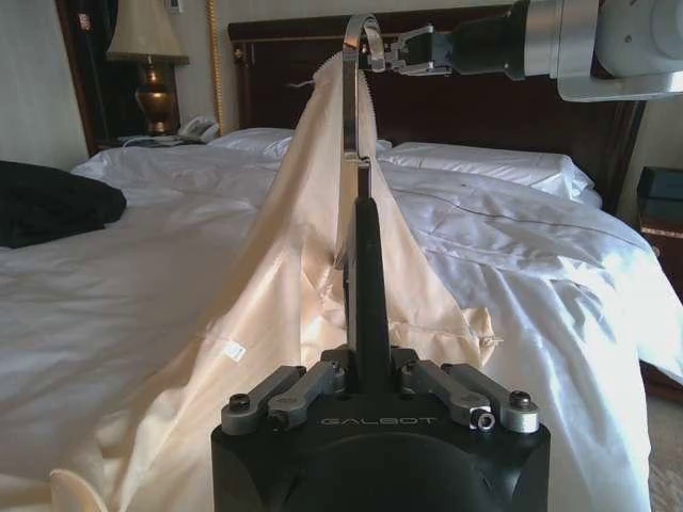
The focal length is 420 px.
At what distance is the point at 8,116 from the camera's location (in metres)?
2.923

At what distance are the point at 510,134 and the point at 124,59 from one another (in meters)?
2.058

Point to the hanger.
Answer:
[350, 107]

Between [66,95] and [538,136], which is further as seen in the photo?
[66,95]

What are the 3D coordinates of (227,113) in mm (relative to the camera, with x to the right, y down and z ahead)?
(-695, -885, 2502)

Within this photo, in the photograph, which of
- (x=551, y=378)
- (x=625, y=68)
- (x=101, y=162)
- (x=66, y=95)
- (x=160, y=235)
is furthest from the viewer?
(x=66, y=95)

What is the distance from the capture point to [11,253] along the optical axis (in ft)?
2.579

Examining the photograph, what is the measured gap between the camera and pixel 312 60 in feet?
6.716

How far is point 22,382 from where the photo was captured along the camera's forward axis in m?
0.466

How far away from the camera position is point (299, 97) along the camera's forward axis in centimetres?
216.1

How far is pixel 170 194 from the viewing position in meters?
1.223

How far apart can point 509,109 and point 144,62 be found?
1.972 metres

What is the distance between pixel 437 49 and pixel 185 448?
0.429 metres

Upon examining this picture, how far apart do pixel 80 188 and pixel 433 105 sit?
54.98 inches

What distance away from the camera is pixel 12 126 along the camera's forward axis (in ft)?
9.691

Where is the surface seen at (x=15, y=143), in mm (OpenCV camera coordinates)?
(-2366, -851, 2996)

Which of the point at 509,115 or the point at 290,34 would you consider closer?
the point at 509,115

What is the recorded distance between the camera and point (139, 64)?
7.822ft
